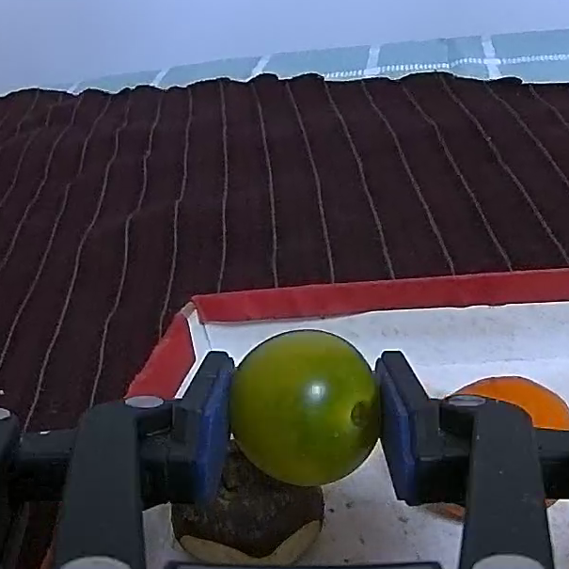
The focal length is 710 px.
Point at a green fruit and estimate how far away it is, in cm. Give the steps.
Position in the image: (302, 389)
Endpoints: (305, 330), (305, 485)
Size in the image = 485 − 330 = 155 px
Real size ≈ 3.1 cm
Distance = focal length × real size ÷ size in the image = 710 × 3.1 ÷ 155 = 14.2 cm
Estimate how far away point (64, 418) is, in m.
0.244
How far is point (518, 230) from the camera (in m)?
0.304
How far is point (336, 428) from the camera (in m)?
0.128
